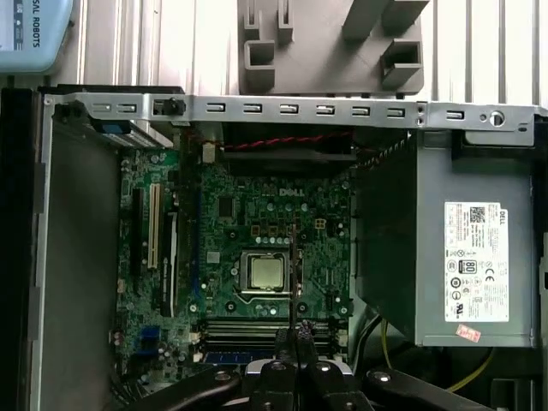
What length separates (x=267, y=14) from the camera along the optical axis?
14.77 inches

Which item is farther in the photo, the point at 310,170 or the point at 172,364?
the point at 172,364

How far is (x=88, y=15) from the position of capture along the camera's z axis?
377 mm

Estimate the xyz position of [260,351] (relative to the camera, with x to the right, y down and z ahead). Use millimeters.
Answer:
(-13, 146, 350)

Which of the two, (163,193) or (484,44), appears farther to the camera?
(484,44)

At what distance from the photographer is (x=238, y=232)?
14.14 inches

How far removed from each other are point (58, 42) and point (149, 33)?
0.300ft

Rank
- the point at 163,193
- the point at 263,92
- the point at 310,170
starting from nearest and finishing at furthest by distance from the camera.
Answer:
the point at 310,170, the point at 163,193, the point at 263,92

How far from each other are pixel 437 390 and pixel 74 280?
27.8 cm

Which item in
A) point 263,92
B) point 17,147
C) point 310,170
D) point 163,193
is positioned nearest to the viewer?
point 17,147

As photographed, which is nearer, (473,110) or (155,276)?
(473,110)

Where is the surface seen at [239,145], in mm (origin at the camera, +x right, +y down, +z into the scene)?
(-21, -41, 218)

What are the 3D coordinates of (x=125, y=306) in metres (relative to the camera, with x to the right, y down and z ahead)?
(-0.154, 0.101, 0.352)

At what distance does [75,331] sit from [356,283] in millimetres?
268

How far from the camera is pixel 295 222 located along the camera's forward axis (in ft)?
1.180

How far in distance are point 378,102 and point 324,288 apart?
0.214 meters

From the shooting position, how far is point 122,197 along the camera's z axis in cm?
35.6

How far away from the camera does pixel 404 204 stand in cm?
24.1

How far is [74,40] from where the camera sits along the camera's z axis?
0.374 m

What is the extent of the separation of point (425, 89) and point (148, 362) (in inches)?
16.64

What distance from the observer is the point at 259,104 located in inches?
8.06

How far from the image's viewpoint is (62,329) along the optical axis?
263 millimetres

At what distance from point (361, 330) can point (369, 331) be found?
0.014 m
